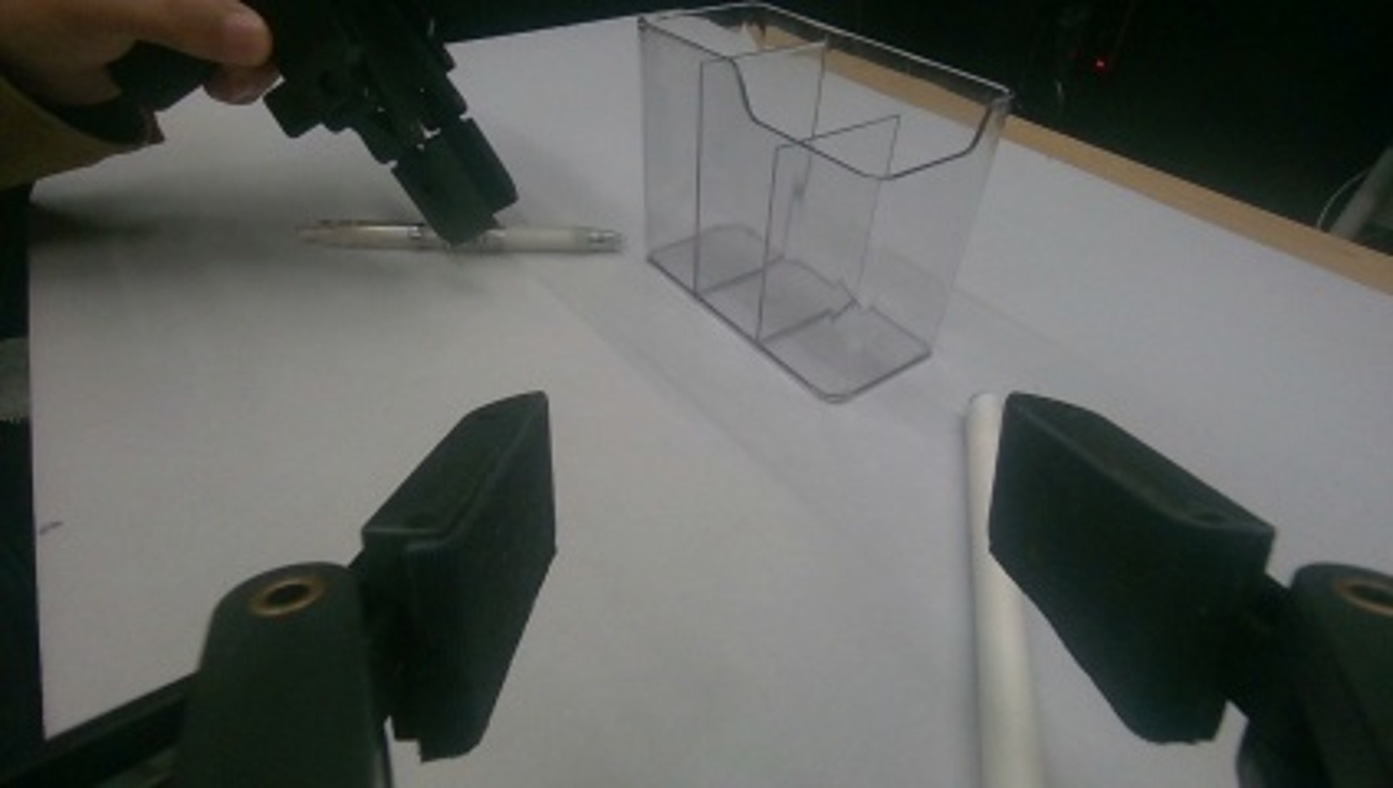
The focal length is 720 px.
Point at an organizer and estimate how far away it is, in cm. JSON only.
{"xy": [816, 244], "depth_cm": 22.8}
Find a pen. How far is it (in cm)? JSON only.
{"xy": [356, 234], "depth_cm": 32.3}
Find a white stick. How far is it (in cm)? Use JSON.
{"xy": [1006, 737], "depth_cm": 16.4}
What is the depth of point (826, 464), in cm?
23.6
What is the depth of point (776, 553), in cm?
20.8
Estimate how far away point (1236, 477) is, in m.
0.238
